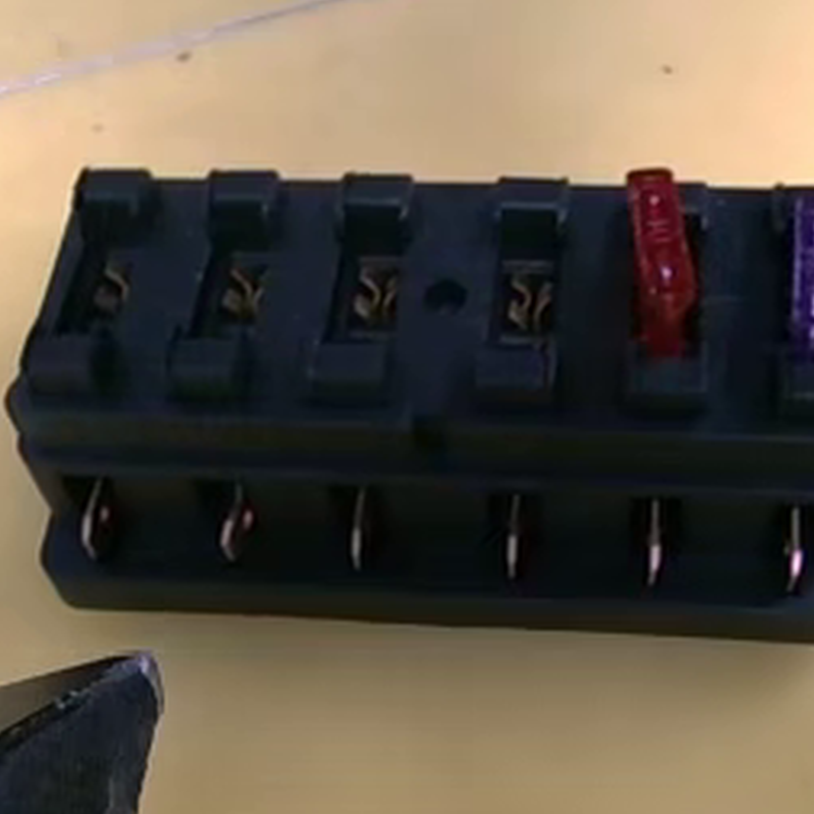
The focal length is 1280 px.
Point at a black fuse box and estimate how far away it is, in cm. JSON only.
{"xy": [458, 442], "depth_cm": 12.5}
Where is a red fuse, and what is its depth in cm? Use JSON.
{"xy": [661, 265], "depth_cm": 12.5}
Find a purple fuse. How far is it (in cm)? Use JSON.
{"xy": [812, 278], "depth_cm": 12.4}
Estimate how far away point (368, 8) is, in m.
0.187
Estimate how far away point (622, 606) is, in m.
0.133
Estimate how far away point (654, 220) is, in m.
0.128
